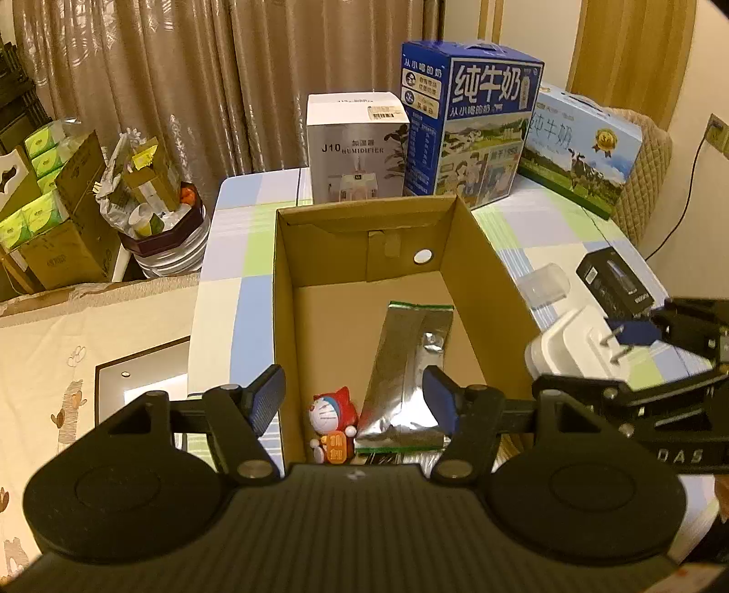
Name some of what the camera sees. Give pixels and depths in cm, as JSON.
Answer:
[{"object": "silver foil pouch", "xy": [408, 365], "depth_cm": 32.2}]

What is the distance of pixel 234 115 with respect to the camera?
1251 millimetres

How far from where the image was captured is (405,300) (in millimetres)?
438

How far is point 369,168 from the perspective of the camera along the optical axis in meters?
0.447

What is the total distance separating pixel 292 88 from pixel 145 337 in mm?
1132

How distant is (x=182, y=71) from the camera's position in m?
1.059

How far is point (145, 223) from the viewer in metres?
0.844

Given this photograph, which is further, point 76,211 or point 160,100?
point 160,100

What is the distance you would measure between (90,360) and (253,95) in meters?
1.155

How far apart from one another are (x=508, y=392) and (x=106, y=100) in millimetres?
1712

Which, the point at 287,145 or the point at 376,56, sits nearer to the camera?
the point at 376,56

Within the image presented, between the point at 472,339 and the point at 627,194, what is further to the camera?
the point at 627,194

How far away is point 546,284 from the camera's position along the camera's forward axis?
1.462 ft

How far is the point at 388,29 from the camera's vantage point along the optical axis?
1.085 meters

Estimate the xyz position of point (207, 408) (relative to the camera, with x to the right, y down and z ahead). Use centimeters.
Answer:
(-4.1, 3.3, 8.3)

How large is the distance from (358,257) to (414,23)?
1.196 meters

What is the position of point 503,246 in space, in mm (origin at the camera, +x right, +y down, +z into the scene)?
(238, -67, 511)

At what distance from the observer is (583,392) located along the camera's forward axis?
0.127m
